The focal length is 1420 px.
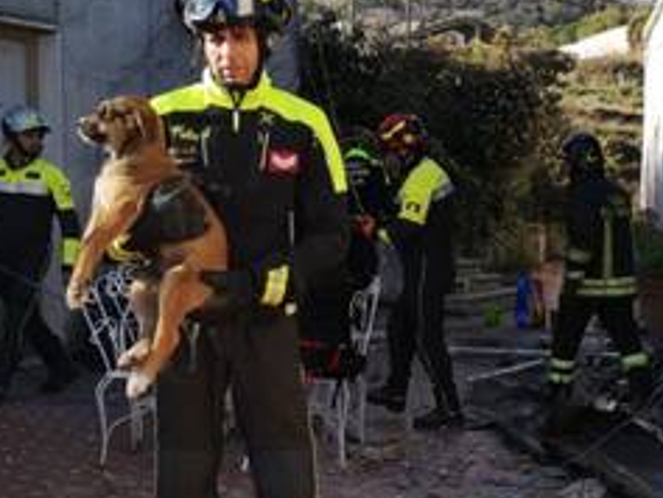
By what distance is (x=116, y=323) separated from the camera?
8687 millimetres

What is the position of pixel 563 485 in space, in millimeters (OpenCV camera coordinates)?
(1219, 1246, 7381)

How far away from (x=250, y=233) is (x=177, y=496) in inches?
33.3

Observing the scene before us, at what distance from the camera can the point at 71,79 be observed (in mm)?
11535

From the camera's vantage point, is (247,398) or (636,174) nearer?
(247,398)

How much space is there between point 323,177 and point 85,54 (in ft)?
24.7

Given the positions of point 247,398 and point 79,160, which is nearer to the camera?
point 247,398

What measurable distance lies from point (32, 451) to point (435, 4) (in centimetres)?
3484

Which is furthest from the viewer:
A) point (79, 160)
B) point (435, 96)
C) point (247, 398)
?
point (435, 96)

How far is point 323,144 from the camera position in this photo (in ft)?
14.8

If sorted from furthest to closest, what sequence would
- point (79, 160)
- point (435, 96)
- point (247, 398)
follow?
1. point (435, 96)
2. point (79, 160)
3. point (247, 398)

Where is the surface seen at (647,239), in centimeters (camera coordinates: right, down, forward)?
(305, -11, 1358)

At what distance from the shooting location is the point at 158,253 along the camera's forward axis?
4199 mm

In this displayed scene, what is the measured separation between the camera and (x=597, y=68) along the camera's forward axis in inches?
1428

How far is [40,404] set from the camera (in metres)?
9.62

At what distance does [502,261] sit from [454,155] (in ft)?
5.15

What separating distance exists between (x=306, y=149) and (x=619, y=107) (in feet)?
93.3

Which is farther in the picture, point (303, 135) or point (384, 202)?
point (384, 202)

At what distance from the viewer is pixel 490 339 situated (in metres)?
13.2

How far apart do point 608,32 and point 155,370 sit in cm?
3863

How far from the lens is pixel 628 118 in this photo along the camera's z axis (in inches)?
1228

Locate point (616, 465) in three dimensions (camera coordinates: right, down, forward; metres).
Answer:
(1.47, 1.12, 7.19)

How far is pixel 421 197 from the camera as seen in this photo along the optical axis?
27.8ft
